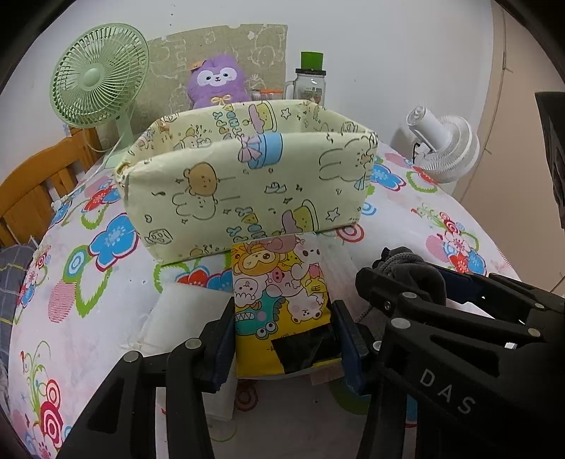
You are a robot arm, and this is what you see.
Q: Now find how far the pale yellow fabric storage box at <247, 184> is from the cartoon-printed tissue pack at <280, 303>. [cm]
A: 7.8 centimetres
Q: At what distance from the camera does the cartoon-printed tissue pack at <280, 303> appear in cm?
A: 10.1 centimetres
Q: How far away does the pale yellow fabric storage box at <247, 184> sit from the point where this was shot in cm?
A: 13.4 centimetres
